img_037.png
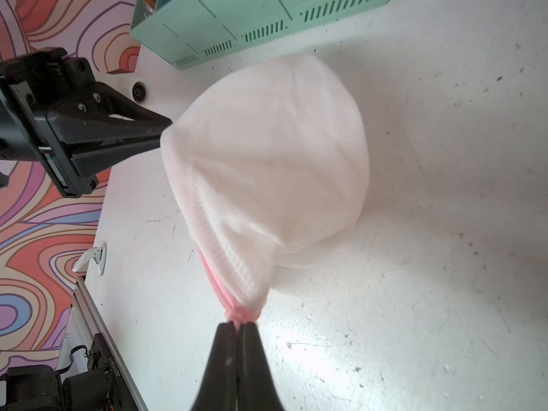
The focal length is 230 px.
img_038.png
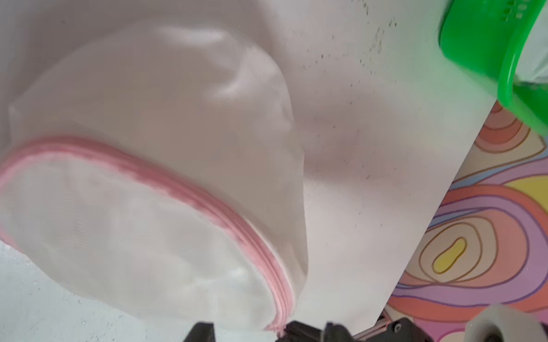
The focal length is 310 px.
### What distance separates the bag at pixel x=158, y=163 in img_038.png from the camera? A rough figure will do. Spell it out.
Five inches.

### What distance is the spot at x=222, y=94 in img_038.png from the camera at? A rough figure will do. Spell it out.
Six inches.

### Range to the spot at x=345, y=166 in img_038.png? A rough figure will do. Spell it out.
Fifteen inches.

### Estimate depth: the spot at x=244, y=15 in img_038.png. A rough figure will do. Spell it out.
Eight inches.

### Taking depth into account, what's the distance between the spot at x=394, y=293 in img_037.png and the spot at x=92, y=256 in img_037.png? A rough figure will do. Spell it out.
Twenty-two inches.

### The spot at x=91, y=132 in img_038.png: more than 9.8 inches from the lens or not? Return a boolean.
False

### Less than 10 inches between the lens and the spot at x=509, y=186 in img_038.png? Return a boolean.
False

